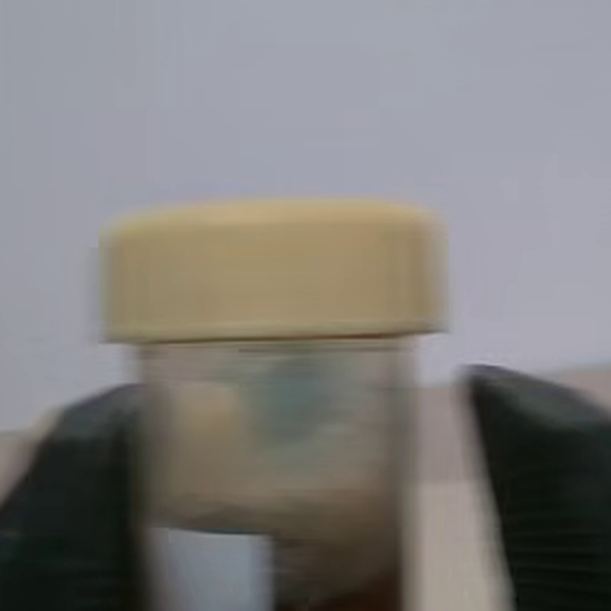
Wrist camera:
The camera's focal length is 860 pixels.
Looking at this photo, what's the depth of the cream cap?
[A] 389 mm
[B] 82 mm
[C] 179 mm
[D] 846 mm
[B]
Estimate the physical length of the cream cap from the picture.
[A] 64 mm
[B] 35 mm
[C] 19 mm
[B]
the cream cap how wide
13 mm.
